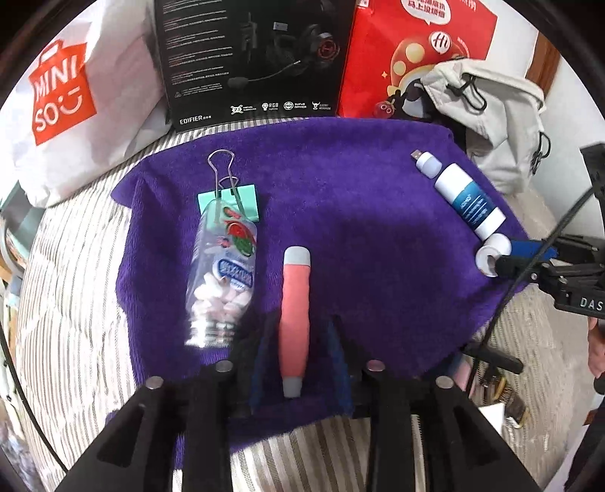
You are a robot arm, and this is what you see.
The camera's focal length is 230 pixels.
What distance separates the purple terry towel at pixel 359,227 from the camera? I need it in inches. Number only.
6.7

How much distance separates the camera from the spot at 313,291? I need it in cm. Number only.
14.4

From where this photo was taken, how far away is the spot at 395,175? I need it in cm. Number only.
20.6

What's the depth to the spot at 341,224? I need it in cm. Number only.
17.0

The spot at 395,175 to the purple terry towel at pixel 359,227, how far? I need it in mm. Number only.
87

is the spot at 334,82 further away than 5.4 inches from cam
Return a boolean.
True

